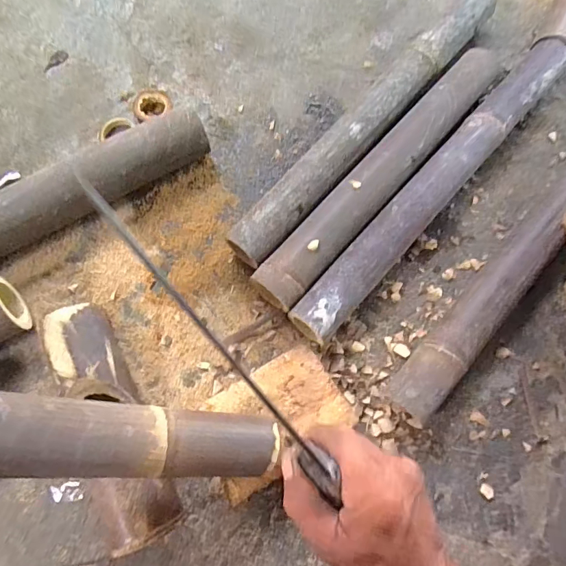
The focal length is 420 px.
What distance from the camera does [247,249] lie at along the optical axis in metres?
0.53

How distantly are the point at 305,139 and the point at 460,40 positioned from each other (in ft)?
0.91

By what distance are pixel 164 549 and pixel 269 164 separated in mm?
517

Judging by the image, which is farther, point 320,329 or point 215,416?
point 320,329

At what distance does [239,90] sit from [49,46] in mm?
317

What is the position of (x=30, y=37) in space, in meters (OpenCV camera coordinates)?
(-0.408, -0.397, 0.685)

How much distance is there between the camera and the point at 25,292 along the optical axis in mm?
568

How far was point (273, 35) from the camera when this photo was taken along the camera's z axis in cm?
70.2

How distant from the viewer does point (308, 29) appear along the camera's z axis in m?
0.70

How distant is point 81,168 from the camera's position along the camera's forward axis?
21.04 inches

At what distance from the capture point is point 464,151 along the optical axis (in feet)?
1.87

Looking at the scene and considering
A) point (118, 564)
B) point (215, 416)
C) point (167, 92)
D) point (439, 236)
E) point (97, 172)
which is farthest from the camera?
point (167, 92)

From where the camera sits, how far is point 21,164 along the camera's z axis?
0.63 m

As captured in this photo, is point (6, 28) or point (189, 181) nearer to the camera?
point (189, 181)

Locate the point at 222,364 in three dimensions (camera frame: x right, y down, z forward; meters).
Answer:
(-0.078, 0.104, 0.543)

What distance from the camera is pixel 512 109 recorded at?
59.5 cm

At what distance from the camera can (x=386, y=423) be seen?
20.57 inches

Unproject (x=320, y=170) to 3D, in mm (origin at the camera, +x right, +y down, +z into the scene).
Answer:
(49, -148, 560)

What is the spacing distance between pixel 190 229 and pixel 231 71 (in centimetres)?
27.9

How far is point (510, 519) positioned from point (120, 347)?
515 mm

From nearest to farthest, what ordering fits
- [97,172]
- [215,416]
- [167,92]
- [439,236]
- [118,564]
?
[215,416] → [118,564] → [97,172] → [439,236] → [167,92]

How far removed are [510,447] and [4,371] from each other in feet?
2.13

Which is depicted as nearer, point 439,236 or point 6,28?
point 439,236
